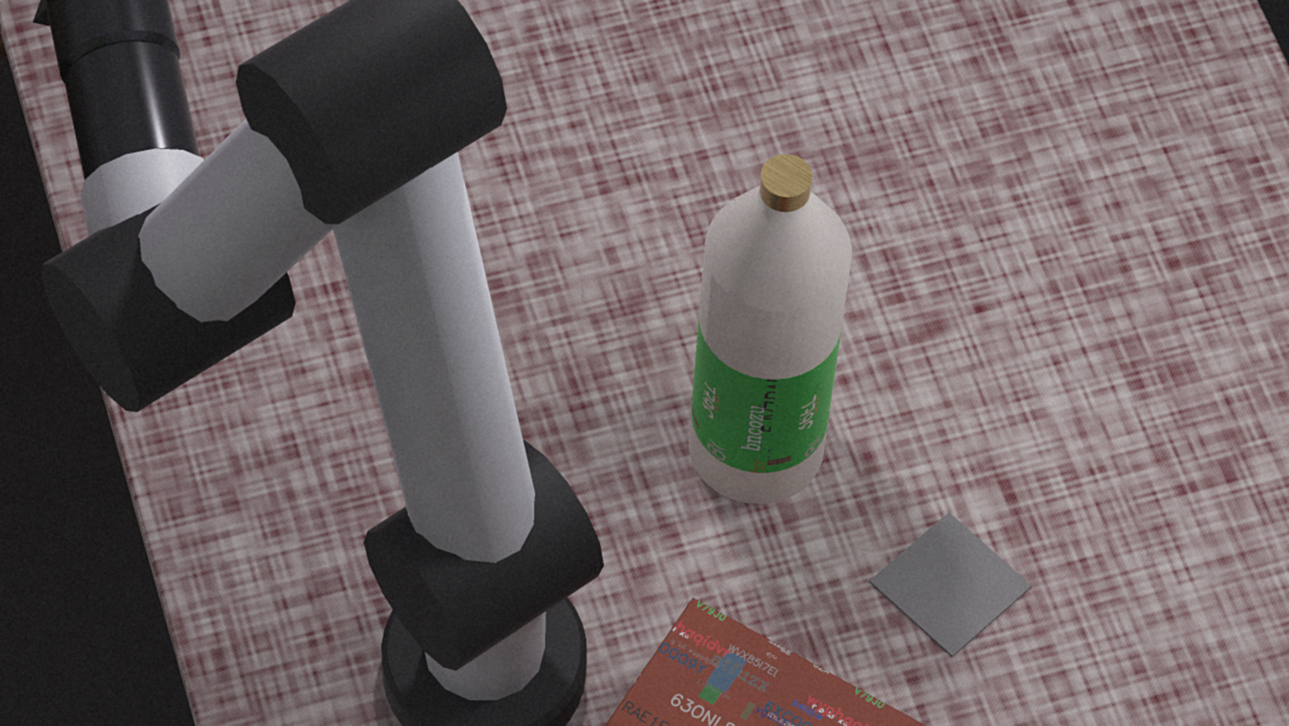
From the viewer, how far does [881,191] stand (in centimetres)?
266.6

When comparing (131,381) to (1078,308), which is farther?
(1078,308)

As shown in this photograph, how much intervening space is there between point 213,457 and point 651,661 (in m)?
0.339

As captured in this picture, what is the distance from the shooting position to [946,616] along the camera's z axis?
98.30 inches

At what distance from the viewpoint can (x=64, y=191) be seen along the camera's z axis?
2.645 metres

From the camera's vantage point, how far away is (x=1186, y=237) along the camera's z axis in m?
2.655

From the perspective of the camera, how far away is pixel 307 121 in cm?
200.7

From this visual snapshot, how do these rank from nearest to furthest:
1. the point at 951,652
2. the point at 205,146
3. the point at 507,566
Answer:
1. the point at 507,566
2. the point at 951,652
3. the point at 205,146

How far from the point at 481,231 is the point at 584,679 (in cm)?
35.0

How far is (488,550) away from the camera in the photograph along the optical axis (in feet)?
7.479

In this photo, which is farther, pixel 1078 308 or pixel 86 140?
pixel 1078 308

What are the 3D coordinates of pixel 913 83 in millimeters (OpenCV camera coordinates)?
(185, -192, 2713)

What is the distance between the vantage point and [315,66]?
2019mm

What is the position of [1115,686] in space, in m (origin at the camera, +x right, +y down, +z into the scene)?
(0.295, 0.203, 2.478)

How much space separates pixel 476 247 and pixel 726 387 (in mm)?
323

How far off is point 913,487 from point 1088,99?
33.4 cm

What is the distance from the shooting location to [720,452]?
249.8 cm
